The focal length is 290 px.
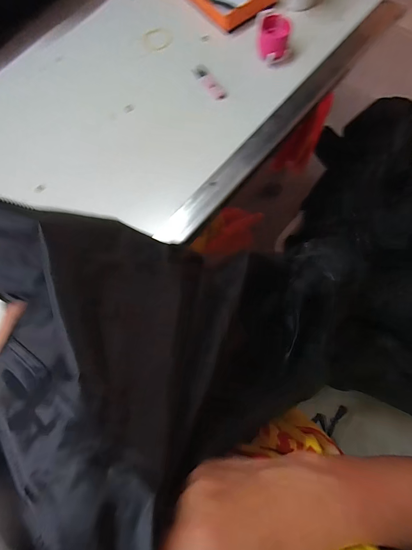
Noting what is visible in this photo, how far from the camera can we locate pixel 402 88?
1726 mm

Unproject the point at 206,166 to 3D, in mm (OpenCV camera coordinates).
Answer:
(1, -248, 662)

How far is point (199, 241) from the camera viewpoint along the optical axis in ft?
4.549

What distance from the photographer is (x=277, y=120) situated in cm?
57.7

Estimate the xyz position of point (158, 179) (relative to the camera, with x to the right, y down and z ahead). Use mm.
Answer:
(-108, -217, 661)

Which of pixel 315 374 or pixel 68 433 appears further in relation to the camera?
pixel 315 374

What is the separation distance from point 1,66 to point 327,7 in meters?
0.737

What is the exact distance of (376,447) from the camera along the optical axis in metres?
1.052

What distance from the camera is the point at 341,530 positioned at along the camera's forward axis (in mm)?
165

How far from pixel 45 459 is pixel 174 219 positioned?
43.3 centimetres

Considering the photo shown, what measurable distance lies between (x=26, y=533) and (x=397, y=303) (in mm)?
934

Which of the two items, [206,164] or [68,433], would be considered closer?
[68,433]

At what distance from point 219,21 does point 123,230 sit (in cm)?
62.9

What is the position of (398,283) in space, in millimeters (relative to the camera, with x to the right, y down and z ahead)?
(550, 25, 830)

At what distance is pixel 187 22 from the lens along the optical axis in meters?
0.654

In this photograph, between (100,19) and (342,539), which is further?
(100,19)

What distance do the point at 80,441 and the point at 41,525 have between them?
1.39 inches

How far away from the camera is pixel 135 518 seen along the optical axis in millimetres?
136

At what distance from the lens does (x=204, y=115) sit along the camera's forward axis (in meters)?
0.646

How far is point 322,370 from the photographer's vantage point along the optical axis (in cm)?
47.5

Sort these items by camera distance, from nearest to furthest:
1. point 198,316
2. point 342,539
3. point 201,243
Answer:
point 342,539, point 198,316, point 201,243

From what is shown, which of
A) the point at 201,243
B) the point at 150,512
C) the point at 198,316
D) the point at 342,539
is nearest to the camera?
the point at 150,512

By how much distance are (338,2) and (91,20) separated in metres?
0.562
